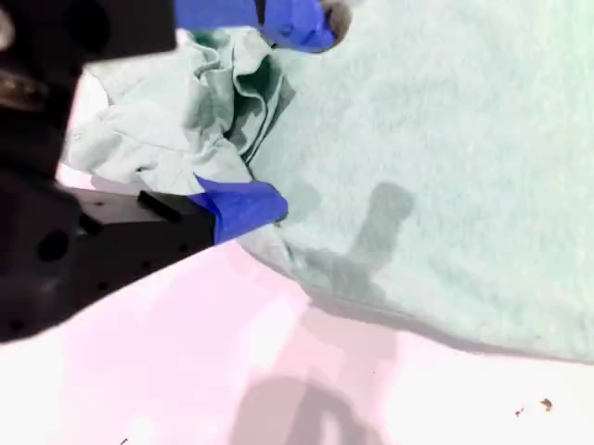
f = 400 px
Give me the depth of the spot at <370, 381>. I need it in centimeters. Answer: I'd say 12.9 centimeters.
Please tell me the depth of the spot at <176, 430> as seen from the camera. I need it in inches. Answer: It's roughly 6.5 inches from the lens.
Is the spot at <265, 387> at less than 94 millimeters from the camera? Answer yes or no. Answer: no
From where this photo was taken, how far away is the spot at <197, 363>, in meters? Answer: Depth: 0.171 meters.
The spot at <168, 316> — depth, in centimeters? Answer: The spot at <168, 316> sits about 19.0 centimeters away.
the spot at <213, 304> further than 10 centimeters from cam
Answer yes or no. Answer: yes
